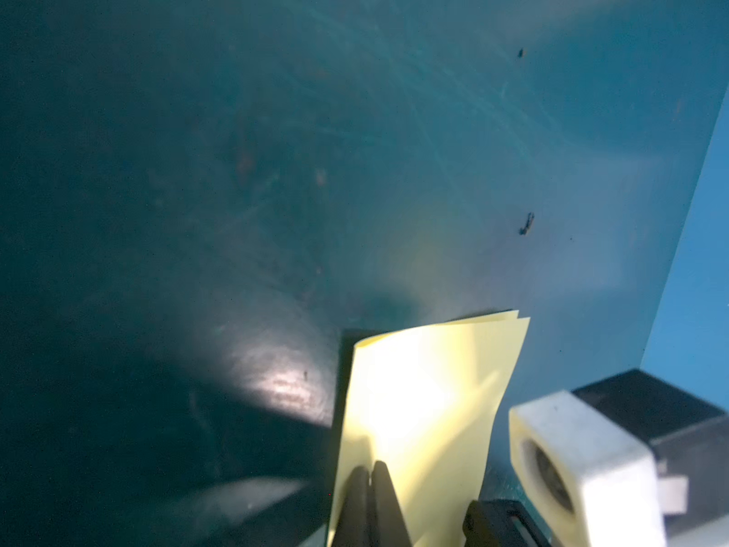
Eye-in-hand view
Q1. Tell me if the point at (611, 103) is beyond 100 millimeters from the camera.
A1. Yes.

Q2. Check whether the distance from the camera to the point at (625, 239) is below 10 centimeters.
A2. No.

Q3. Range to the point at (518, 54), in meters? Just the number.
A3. 0.107

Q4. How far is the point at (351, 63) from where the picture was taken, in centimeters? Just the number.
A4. 6.8

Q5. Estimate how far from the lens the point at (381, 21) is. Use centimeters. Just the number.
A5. 7.1

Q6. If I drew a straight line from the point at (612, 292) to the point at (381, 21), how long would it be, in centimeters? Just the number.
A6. 28.9

